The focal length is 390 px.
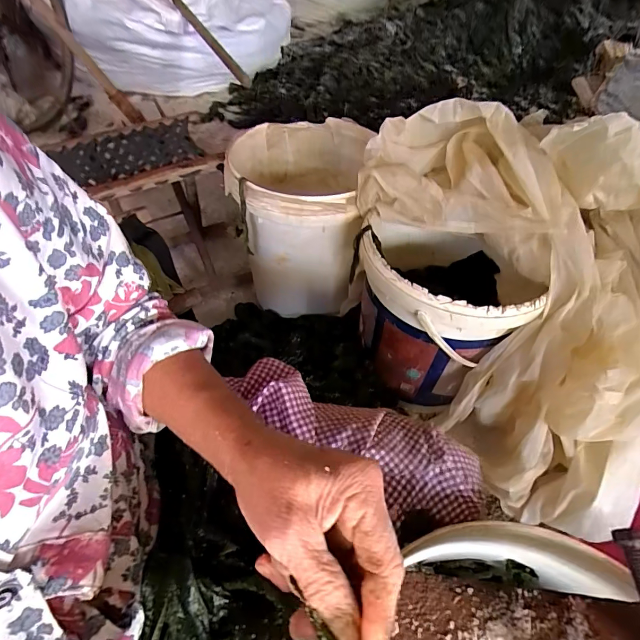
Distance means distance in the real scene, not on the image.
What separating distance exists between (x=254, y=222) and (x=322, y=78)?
3.179 feet

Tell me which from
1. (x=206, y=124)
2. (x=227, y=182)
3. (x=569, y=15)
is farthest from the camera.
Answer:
(x=569, y=15)

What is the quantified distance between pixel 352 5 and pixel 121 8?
1229mm

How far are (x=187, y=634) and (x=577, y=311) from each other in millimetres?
547

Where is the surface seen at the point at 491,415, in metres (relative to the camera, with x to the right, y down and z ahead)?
(0.274, 0.152, 0.628)

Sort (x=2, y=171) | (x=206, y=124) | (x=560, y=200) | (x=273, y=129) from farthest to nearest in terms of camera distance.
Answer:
(x=206, y=124) → (x=273, y=129) → (x=560, y=200) → (x=2, y=171)

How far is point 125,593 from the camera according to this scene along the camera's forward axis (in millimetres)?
238

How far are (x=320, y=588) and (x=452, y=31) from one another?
92.04 inches

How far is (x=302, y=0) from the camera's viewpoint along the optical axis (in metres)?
1.647

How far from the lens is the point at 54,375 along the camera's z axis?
224 mm

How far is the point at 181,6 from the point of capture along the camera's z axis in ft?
3.776

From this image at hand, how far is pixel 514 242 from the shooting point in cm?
58.6

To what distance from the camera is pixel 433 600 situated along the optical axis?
10.21 inches

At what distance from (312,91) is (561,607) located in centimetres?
147.4

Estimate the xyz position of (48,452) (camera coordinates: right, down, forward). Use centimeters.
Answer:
(-14.7, 7.2, 21.3)

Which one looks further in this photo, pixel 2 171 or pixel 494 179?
pixel 494 179

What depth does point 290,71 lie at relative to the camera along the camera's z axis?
1.411 m

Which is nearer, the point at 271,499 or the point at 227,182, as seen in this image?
the point at 271,499

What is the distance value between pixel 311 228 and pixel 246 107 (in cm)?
100.4

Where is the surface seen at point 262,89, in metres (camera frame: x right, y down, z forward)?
(-0.207, -0.828, 1.417)

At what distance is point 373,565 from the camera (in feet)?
0.573

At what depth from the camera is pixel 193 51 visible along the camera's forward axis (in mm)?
1248

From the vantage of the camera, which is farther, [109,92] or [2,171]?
[109,92]
